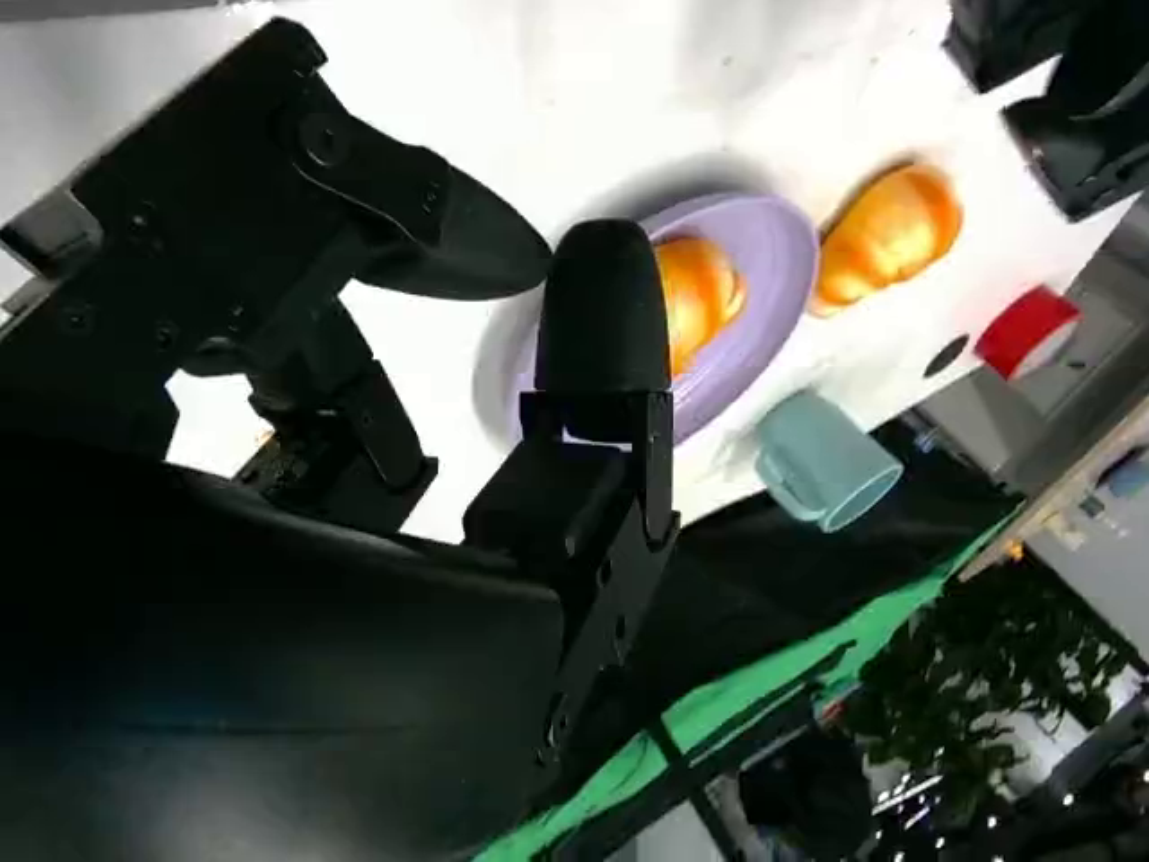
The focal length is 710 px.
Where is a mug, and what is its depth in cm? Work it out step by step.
Location: (828, 471)
Edges: (765, 417), (868, 509)
Size in the image = √((868 - 765)² + (509 - 417)²) = 138 px
Physical size ≈ 11.2 cm
Distance from the camera = focal length × physical size / size in the image = 710 × 11.2 / 138 = 57.6 cm
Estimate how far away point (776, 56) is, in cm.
29.3
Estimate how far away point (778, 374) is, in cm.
52.0
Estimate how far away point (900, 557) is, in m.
1.026
